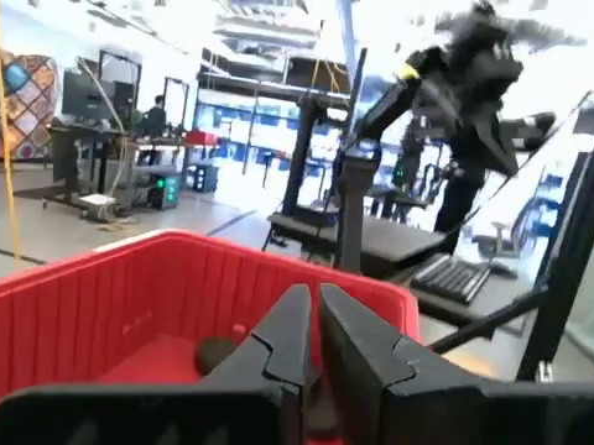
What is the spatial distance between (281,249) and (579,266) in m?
0.92

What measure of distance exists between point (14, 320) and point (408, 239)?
1.27 m

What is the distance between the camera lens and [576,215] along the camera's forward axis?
69.2 cm

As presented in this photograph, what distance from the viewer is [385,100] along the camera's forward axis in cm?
67.7

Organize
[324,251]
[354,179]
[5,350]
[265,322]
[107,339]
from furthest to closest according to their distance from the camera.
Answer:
1. [324,251]
2. [354,179]
3. [107,339]
4. [5,350]
5. [265,322]

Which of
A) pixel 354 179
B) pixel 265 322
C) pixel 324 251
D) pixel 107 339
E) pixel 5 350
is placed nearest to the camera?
pixel 265 322

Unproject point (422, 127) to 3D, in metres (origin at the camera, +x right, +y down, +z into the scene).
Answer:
(0.151, -0.114, 0.493)

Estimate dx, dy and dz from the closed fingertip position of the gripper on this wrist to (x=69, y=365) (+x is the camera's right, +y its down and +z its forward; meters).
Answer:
(-0.288, 0.159, 0.370)

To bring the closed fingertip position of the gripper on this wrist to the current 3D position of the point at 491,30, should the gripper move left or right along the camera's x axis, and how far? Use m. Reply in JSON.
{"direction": "right", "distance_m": 0.224}

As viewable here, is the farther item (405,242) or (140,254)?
(405,242)

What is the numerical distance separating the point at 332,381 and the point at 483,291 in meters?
1.27

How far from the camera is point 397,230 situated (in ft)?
5.20

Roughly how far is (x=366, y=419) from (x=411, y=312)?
19.92 inches

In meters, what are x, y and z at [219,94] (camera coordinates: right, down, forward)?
(-1.132, -1.858, 5.767)

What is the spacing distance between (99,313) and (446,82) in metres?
0.55

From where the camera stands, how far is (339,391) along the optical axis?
0.09m

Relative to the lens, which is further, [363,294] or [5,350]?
[363,294]

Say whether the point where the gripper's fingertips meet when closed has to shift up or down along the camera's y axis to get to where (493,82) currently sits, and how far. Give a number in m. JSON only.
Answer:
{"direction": "up", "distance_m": 0.181}

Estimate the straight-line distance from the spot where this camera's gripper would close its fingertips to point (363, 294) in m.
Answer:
0.50

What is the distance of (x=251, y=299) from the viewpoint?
64.0cm

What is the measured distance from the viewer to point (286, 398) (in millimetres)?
39

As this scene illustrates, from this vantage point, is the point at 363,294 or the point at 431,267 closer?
the point at 363,294

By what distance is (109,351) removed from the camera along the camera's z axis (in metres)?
0.55

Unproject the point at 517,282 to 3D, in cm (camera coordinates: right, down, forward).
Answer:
(76.4, 20.9, 142.5)

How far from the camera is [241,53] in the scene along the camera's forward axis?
5770mm

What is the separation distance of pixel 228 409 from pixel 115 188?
5311 mm

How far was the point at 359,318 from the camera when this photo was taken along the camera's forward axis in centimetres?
8.3
